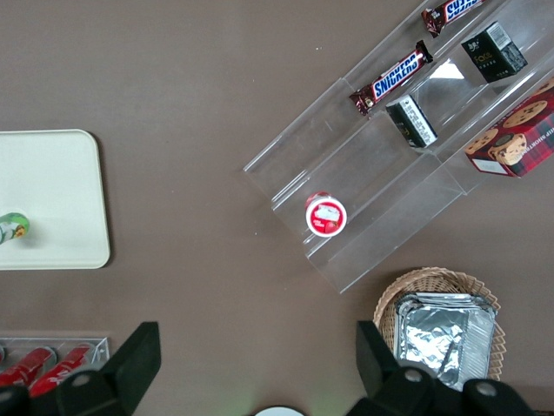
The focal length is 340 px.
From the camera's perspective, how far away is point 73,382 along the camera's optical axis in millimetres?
94

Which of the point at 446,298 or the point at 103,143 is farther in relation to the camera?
the point at 103,143

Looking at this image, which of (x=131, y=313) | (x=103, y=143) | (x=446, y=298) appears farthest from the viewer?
(x=131, y=313)

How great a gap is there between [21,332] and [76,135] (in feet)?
1.417

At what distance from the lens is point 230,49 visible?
583mm

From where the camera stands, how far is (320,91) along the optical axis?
0.589 metres

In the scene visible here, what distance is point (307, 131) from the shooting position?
60.2cm

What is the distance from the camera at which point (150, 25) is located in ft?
1.907

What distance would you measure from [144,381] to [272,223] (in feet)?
1.685

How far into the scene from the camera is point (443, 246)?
629 mm

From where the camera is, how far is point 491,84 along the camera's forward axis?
0.496 meters

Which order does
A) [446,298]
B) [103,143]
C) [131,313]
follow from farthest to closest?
[131,313] → [103,143] → [446,298]

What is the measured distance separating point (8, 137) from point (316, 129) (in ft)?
1.873

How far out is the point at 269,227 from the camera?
2.090ft

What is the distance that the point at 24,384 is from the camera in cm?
60.6

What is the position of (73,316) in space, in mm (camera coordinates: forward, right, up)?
(686, -418, -222)

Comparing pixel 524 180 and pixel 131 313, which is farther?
pixel 131 313

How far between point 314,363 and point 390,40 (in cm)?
62.8

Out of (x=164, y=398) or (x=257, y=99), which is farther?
(x=164, y=398)

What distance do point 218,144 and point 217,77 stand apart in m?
0.117

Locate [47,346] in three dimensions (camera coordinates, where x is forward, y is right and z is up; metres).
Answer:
(0.693, -0.476, -0.288)

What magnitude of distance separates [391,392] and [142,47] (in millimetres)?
657

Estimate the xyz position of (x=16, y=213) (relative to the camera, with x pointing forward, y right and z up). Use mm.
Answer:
(646, -502, -11)
